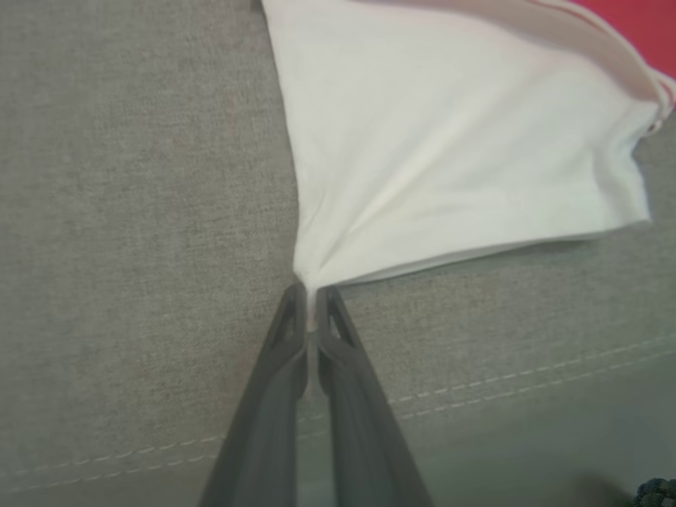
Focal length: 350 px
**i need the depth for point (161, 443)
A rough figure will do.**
4 inches

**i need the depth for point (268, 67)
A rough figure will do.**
5 inches

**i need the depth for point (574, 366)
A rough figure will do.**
5 inches

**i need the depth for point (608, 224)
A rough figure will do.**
5 inches

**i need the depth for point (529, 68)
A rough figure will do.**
5 inches

